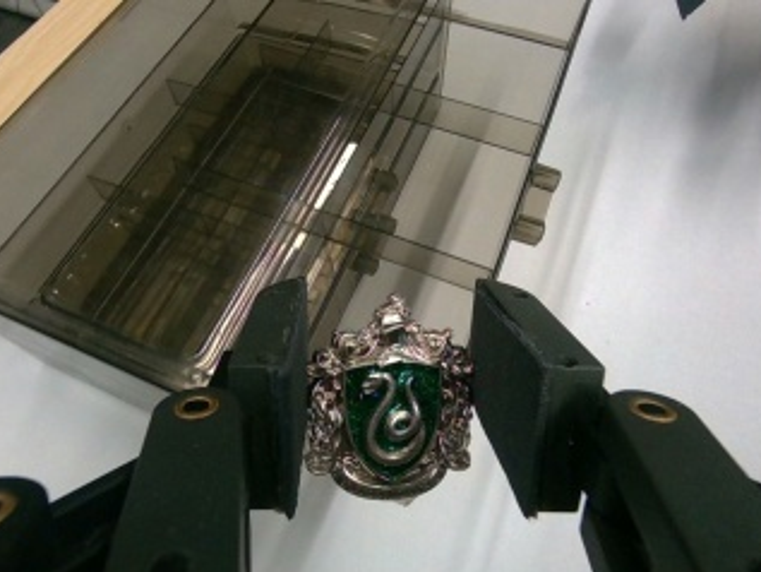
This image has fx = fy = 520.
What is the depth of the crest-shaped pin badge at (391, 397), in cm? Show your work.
Physical span ≈ 2.8 cm
Edges: (310, 395), (468, 400)
Span in pixels = √((468 - 310)² + (400 - 395)²) = 158 px
Depth = focal length · physical span / span in pixels = 520 · 2.8 / 158 = 9.2 cm
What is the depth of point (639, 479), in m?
0.058
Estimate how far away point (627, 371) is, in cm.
25.1
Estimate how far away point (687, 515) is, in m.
0.050
